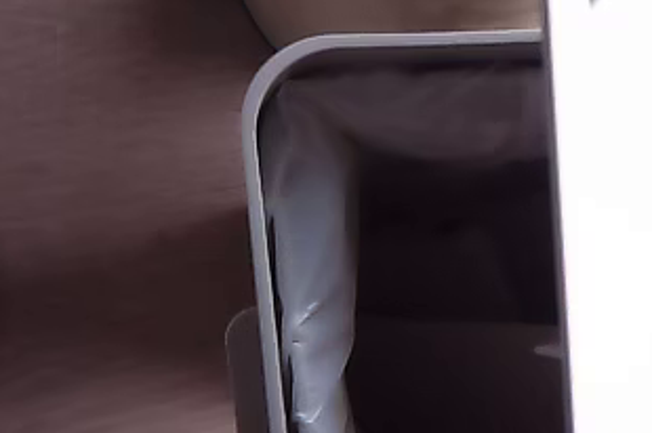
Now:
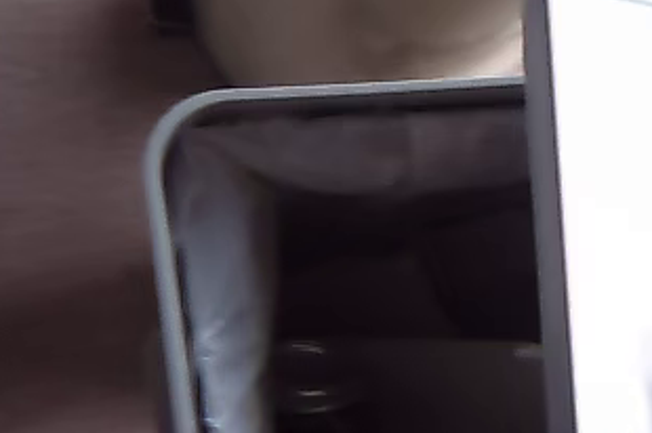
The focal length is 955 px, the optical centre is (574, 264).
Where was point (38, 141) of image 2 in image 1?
[70, 98]
